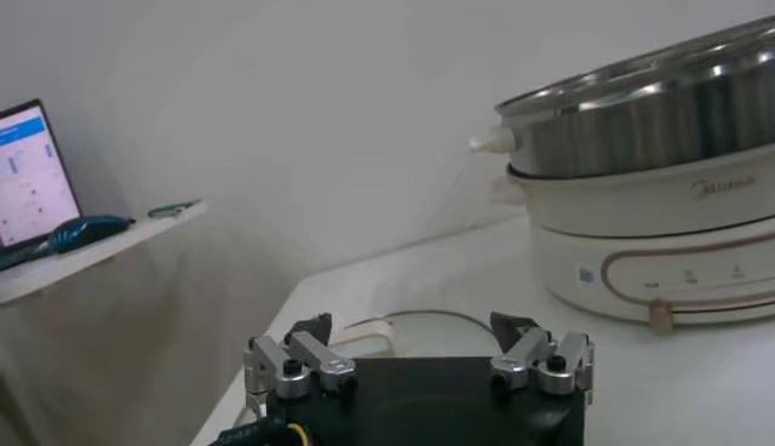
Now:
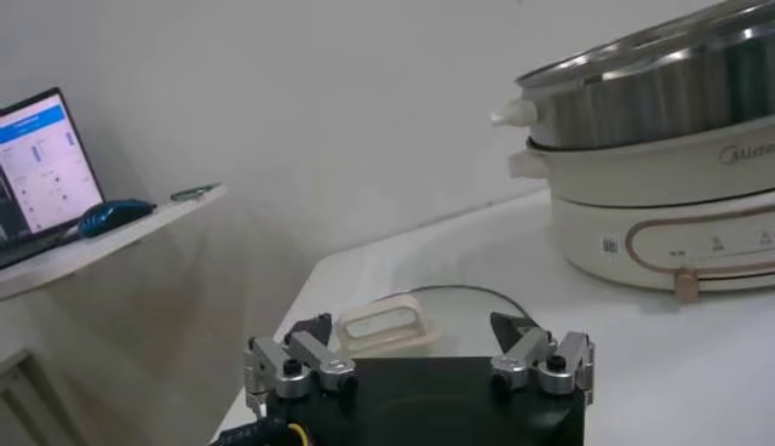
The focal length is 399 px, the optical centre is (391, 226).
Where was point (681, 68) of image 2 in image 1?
[654, 102]
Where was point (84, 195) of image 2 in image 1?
[60, 209]
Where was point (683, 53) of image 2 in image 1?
[656, 87]
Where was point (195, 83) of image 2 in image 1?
[180, 98]
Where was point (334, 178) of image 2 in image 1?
[318, 197]
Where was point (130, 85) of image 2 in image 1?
[114, 98]
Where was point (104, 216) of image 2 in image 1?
[76, 232]
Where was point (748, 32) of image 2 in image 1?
[718, 69]
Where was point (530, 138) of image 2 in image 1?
[510, 165]
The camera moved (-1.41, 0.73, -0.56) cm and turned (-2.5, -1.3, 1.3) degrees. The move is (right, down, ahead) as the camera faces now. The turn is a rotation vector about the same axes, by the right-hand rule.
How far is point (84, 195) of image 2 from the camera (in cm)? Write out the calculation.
In image 1: (60, 209)
Lens distortion: small
Corrected for the turn = (60, 209) rotated by (2.5, 1.3, -1.3) degrees = (74, 199)
Shift in x = 74 − 84 = -10 px
Pixels from centre = 74 − 391 = -317 px
Depth = (focal length × move right − pixels from centre × move ahead) / shift = (399 × (-1.41) − (-317) × (-0.56)) / (-10) = (-562.59 − 177.52) / (-10) = -740.11 / (-10) = 74.0 cm
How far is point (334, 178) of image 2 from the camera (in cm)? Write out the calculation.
In image 1: (318, 197)
Lens distortion: small
Corrected for the turn = (318, 197) rotated by (2.5, 1.3, -1.3) degrees = (326, 181)
Shift in x = 326 − 334 = -8 px, too small to triangulate
Depth ≈ 77.7 cm
